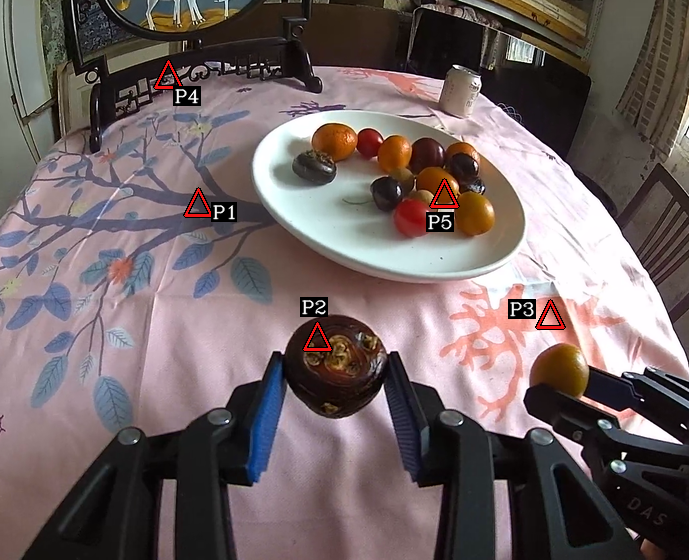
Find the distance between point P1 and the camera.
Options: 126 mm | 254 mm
254 mm
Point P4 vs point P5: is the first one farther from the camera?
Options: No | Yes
Yes
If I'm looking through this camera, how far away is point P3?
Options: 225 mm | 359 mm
225 mm
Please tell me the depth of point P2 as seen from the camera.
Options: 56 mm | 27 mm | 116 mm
116 mm
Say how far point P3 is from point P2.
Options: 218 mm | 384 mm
218 mm
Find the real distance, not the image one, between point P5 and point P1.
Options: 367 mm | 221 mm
221 mm
